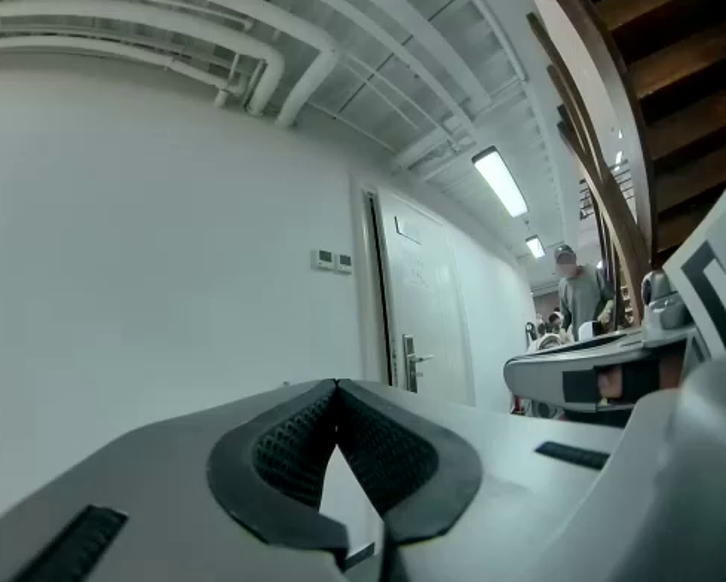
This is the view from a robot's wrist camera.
I need the actual distance from the surface at column 290, row 373 to the surface at column 257, row 150, not the on-screen one. Give it in mm. 924 millimetres
Tell me if the surface at column 434, row 116 is nearer to the camera than 2000 millimetres. Yes
The surface at column 342, row 116 or the surface at column 336, row 238, which one's closer? The surface at column 336, row 238
which one closer to camera, the surface at column 257, row 150 or the surface at column 466, row 202? The surface at column 257, row 150
Looking at this photo, what's the depth of the surface at column 208, row 195? Give it in mm. 633 millimetres
